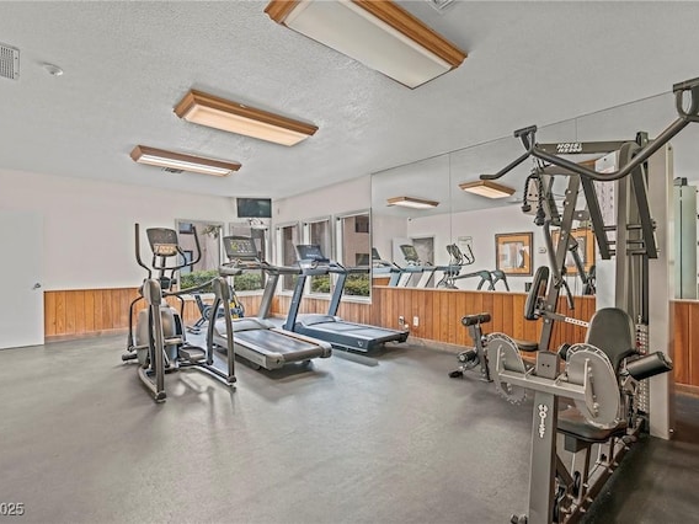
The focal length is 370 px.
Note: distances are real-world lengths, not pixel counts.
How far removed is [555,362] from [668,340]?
6.10 ft

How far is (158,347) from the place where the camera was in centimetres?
359

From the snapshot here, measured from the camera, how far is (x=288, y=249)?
8792 mm

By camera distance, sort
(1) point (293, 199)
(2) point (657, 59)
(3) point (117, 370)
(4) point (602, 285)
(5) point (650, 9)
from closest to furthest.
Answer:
(5) point (650, 9) → (2) point (657, 59) → (4) point (602, 285) → (3) point (117, 370) → (1) point (293, 199)

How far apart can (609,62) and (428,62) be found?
1411mm

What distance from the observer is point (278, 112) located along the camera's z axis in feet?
12.2

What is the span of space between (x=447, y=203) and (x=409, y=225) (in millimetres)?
746

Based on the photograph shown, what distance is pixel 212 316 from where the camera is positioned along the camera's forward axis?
14.1 ft

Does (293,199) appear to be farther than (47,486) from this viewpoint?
Yes

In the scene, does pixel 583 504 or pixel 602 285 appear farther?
pixel 602 285

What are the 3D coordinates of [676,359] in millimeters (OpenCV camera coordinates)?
(3095, 928, 3547)

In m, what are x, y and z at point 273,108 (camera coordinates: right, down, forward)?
(-0.73, -1.48, 3.62)

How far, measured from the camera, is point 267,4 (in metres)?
2.14

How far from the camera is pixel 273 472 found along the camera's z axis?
223cm

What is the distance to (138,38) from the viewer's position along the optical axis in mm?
2469

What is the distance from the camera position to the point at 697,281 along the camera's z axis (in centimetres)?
358

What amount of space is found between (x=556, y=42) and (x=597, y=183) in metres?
1.46

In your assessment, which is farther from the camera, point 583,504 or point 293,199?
point 293,199

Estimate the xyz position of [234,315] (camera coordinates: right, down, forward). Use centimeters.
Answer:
(-213, 99, 691)

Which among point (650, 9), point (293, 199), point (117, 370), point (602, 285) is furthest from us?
point (293, 199)

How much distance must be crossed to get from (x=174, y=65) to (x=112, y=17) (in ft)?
1.93

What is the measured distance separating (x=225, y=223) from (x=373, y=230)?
3.86 meters

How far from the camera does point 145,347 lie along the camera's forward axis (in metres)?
4.16
